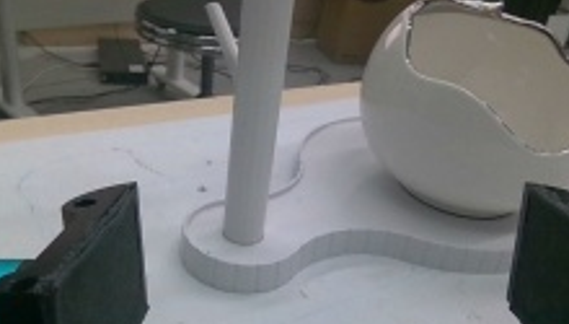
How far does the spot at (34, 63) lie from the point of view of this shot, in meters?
2.171

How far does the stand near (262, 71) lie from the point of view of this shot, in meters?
0.229

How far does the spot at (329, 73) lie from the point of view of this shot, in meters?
2.603

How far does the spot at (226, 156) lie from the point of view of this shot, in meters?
0.369

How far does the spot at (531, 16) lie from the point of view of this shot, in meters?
1.390

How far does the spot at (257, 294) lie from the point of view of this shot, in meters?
0.248

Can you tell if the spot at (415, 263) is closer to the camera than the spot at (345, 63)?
yes

